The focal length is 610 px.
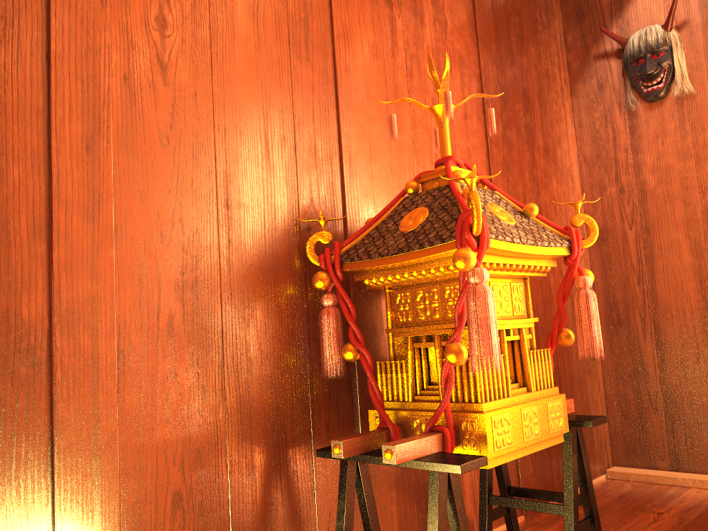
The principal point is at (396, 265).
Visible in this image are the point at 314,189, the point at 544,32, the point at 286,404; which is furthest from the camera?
the point at 544,32

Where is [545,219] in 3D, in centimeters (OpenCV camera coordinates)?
(42, -13, 171)

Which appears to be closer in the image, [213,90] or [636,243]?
[213,90]

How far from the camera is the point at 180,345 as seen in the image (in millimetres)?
1406

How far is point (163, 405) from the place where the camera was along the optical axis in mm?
1357

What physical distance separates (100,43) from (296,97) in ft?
1.81

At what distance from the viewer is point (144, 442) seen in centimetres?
132

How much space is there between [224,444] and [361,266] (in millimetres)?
549

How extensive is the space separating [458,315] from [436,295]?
187 mm

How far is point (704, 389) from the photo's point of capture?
2642 mm

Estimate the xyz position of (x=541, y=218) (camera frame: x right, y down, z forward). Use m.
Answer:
(0.41, -0.13, 1.71)

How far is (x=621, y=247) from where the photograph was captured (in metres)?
2.91

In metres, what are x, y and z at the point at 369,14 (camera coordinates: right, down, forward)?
(-0.09, -0.84, 2.05)

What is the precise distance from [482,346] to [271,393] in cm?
60

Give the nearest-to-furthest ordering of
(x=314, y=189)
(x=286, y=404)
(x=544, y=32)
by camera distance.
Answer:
(x=286, y=404) < (x=314, y=189) < (x=544, y=32)

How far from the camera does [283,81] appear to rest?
5.70 ft

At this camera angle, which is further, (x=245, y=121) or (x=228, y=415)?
(x=245, y=121)

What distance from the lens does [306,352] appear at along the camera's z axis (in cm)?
167

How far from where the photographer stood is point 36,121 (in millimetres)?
1245

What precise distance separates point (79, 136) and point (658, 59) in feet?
8.09

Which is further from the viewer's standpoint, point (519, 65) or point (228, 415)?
point (519, 65)

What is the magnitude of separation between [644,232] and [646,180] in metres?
0.24

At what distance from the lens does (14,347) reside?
1.16m
